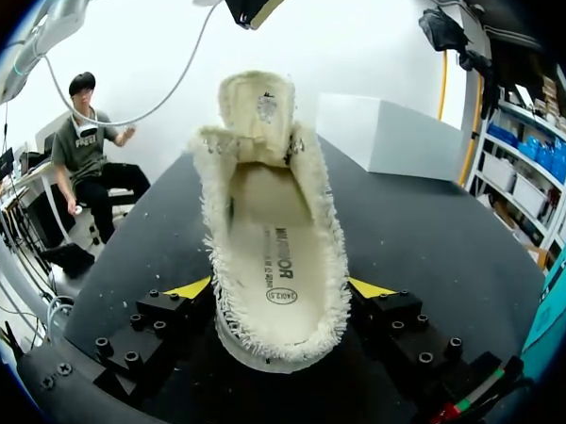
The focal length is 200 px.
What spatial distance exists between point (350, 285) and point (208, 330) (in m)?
0.089

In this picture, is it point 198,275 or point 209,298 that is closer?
point 209,298

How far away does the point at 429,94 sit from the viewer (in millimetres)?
1270

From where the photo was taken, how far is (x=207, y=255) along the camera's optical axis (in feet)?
0.510

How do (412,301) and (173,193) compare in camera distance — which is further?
(173,193)

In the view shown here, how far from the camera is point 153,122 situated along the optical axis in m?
1.226

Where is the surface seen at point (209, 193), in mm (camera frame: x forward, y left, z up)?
(109, 42, 11)

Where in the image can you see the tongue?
[257,103]

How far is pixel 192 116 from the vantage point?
4.175 ft

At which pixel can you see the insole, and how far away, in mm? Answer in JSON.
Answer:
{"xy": [274, 262], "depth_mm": 119}

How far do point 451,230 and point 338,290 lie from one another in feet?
0.771

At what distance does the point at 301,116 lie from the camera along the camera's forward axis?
139.6 centimetres

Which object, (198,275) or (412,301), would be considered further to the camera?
(198,275)

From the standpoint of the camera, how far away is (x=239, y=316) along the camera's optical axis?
3.23 inches

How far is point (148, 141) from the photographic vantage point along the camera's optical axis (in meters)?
1.302

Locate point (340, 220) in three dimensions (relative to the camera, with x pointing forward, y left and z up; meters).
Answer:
(0.212, -0.062, -0.010)

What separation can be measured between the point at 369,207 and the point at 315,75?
141.3cm

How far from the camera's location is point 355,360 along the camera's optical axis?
0.291 ft

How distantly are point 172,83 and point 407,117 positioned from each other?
5.056ft
